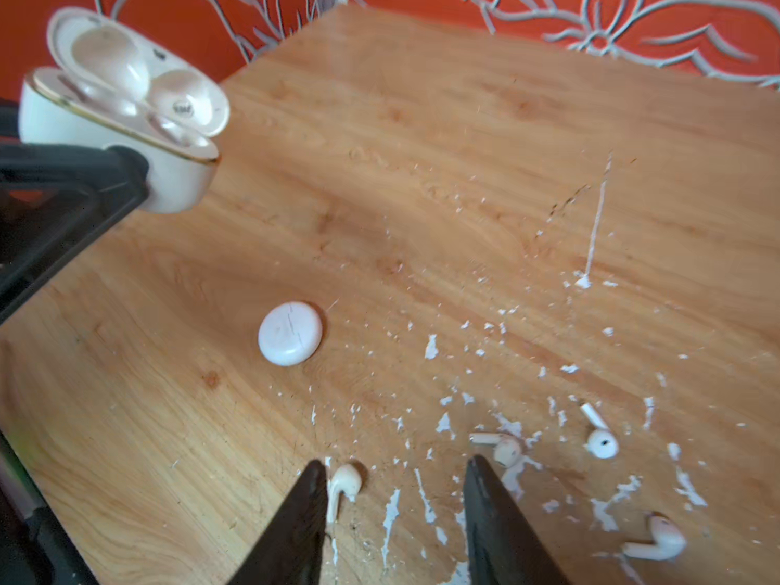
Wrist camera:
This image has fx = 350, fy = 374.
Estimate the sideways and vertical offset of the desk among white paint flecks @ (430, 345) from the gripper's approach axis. right 2.9 cm and down 8.4 cm
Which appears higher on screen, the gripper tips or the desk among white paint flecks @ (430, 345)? the desk among white paint flecks @ (430, 345)
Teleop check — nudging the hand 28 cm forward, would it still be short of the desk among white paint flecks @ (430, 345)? no
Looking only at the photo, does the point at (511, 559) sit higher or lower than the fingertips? lower
